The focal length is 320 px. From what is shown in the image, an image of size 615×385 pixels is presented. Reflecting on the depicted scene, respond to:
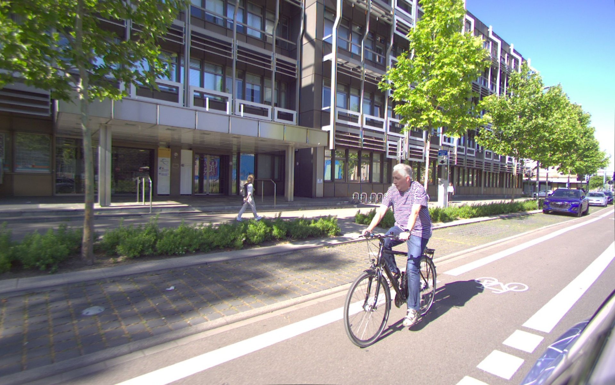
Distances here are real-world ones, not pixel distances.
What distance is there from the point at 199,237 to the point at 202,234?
0.59 meters

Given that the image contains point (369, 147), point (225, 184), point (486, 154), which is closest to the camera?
point (225, 184)

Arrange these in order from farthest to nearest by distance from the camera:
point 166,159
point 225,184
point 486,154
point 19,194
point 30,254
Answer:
1. point 486,154
2. point 225,184
3. point 166,159
4. point 19,194
5. point 30,254

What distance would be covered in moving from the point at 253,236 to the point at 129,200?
743cm

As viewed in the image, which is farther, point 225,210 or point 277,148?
point 277,148

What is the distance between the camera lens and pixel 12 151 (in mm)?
12647

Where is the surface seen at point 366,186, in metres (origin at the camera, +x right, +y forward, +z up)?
(4.31, 21.63, 0.16)

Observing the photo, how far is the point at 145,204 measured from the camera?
11.2 m

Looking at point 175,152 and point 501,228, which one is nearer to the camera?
point 501,228

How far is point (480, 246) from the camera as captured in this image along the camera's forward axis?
8.49 m

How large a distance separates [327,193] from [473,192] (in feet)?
87.0

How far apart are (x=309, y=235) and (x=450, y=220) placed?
746 centimetres

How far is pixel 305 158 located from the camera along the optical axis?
19.2m

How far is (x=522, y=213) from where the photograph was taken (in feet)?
58.2

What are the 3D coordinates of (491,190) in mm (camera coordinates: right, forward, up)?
(24276, 41086, -169)

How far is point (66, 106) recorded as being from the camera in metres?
8.66

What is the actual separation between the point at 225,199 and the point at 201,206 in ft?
8.10

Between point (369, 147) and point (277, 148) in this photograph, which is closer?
point (277, 148)

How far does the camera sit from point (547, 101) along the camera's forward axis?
65.2 feet

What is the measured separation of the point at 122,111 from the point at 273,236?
19.5 ft

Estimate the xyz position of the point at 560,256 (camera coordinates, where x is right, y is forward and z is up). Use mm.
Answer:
(5927, 7339, -1506)

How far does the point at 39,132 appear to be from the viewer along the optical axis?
1323 centimetres

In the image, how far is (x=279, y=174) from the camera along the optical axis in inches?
831
